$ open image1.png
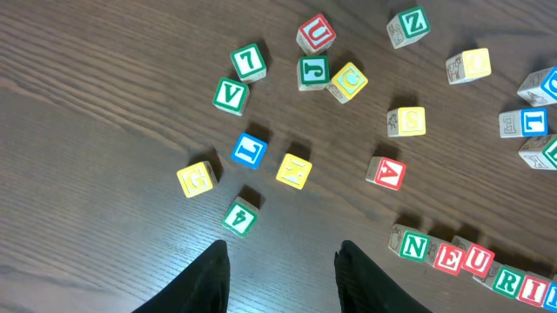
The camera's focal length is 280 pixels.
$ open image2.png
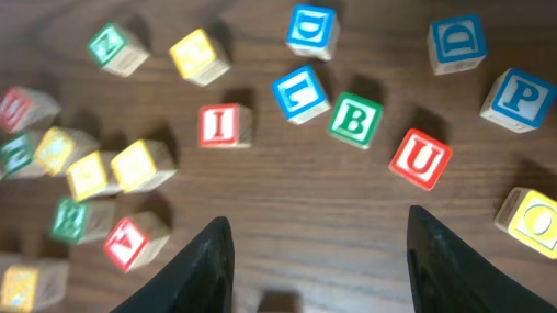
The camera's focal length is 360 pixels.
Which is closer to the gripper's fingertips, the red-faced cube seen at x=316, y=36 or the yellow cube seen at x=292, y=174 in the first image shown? the yellow cube
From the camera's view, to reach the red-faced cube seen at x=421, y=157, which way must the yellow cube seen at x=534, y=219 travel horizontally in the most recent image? left
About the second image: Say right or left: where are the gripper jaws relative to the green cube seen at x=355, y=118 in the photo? left
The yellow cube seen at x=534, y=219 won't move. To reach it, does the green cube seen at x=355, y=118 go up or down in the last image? down
